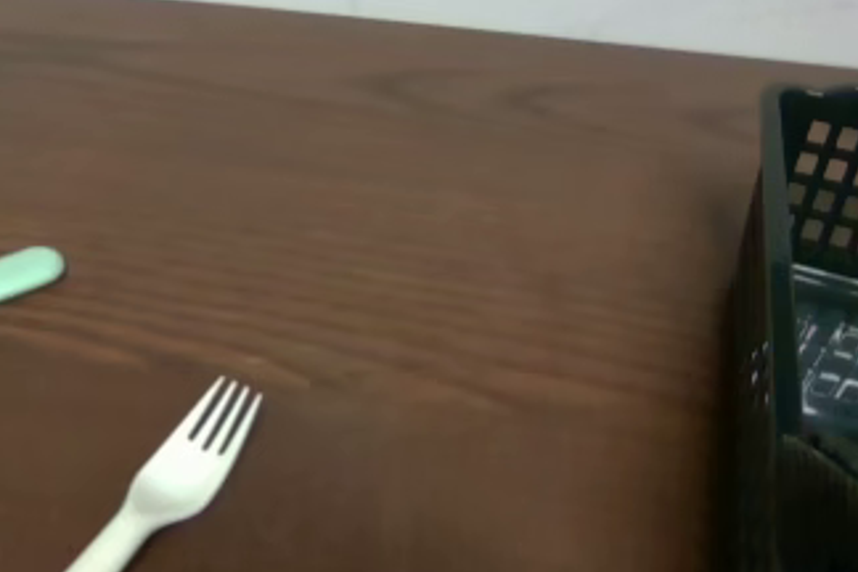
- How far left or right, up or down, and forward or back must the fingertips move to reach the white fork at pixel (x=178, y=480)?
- 58 millimetres to the left, 139 millimetres down, 135 millimetres forward.
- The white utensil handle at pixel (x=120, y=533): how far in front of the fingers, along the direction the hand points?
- 115 millimetres.
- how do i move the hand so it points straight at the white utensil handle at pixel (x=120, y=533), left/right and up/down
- 72 millimetres to the left, 141 millimetres down.
